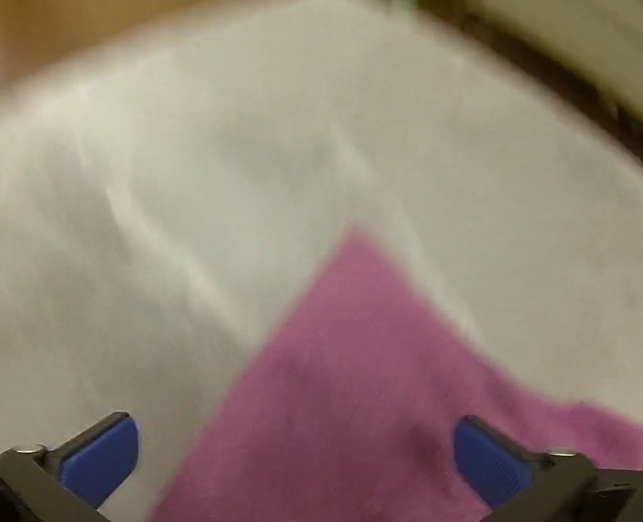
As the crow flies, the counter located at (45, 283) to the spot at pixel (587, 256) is 35.5 centimetres.
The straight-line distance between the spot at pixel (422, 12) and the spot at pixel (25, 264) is 152.0 centimetres.
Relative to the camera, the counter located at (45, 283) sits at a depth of 27.1 centimetres.
